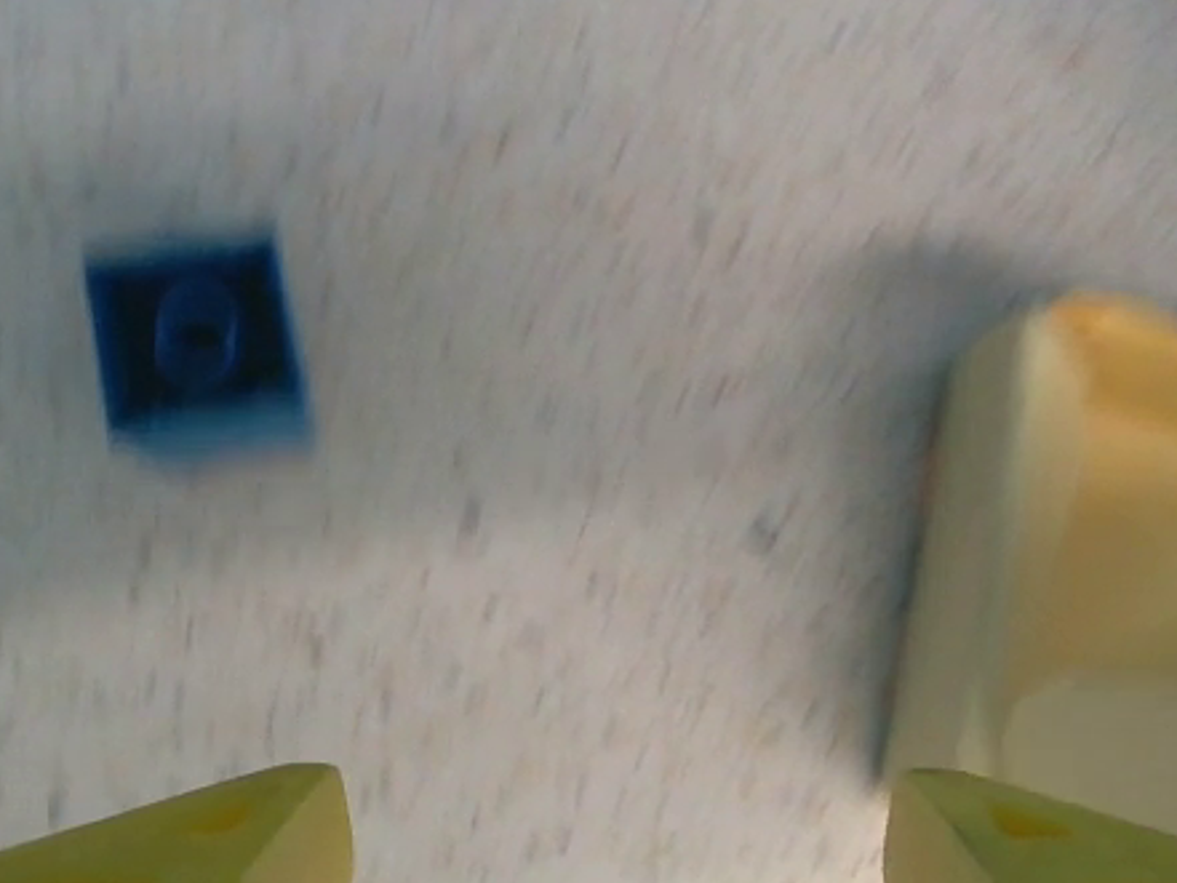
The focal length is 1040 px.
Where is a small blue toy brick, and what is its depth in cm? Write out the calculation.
Location: (204, 385)
Endpoints: (100, 363), (292, 331)
Span in the image = √((292 - 100)² + (363 - 331)²) = 195 px
Physical span ≈ 3.1 cm
Distance from the camera = focal length × physical span / span in the image = 1040 × 3.1 / 195 = 16.5 cm
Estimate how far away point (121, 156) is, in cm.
21.7
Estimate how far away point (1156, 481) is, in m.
0.251
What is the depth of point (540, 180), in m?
0.235
